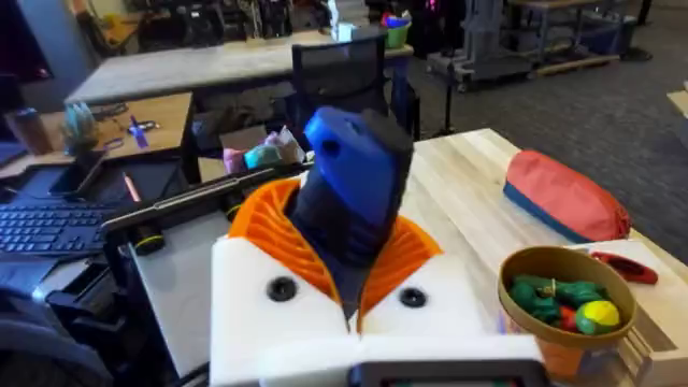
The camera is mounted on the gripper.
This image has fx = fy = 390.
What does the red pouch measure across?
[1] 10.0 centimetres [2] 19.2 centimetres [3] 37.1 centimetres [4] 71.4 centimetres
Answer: [1] 10.0 centimetres
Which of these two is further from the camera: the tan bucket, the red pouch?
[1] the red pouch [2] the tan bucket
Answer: [1] the red pouch
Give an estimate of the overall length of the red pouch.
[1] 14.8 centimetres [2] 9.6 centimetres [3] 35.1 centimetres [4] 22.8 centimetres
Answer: [4] 22.8 centimetres
